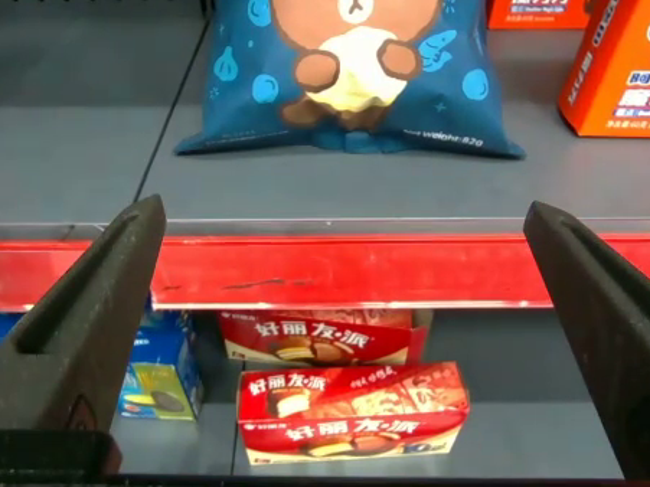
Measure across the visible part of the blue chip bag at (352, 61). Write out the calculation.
True size ≈ 15.1 cm
Endpoints: (210, 59), (488, 63)
Size in pixels = √((488 - 210)² + (63 - 59)²) = 278 px
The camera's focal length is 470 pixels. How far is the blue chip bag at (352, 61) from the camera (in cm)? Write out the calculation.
Distance from the camera = focal length · true size / size in pixels = 470 · 15.1 / 278 = 25.5 cm
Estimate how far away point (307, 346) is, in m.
0.597
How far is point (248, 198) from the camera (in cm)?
26.0
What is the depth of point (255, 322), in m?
0.578
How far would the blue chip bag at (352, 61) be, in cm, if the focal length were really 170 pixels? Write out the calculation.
Distance from the camera = focal length · true size / size in pixels = 170 · 15.1 / 278 = 9.2 cm
